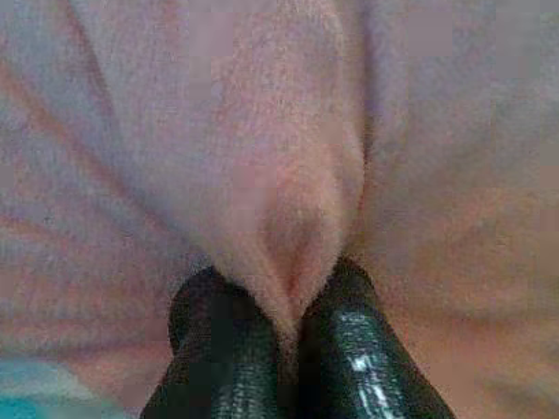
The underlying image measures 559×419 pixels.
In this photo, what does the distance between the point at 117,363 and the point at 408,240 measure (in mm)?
61

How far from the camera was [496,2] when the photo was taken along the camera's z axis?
0.10 m

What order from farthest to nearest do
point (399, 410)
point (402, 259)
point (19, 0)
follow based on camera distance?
point (402, 259), point (19, 0), point (399, 410)

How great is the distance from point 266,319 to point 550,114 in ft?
0.24

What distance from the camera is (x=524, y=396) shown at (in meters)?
0.12

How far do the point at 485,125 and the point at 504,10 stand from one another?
1.9cm

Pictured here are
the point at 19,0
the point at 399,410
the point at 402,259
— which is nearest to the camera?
the point at 399,410

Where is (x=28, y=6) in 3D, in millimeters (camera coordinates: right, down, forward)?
(-39, -32, 86)

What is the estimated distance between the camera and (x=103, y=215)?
90 millimetres

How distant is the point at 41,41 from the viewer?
87mm

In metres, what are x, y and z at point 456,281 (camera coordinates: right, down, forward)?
(0.036, 0.015, 0.115)

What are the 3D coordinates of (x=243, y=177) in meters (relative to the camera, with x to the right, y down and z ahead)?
(-0.005, -0.004, 0.076)

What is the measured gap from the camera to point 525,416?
0.12 m

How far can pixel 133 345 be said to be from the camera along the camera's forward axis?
0.10m

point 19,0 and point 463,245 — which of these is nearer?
point 19,0

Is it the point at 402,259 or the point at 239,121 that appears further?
the point at 402,259

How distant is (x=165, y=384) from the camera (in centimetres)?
6.3

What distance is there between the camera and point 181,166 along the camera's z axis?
0.08 meters

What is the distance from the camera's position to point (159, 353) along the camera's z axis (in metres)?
0.10

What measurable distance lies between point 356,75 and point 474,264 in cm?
4.9

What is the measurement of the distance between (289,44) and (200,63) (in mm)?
13

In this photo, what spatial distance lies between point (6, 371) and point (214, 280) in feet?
0.16

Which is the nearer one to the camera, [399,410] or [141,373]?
[399,410]
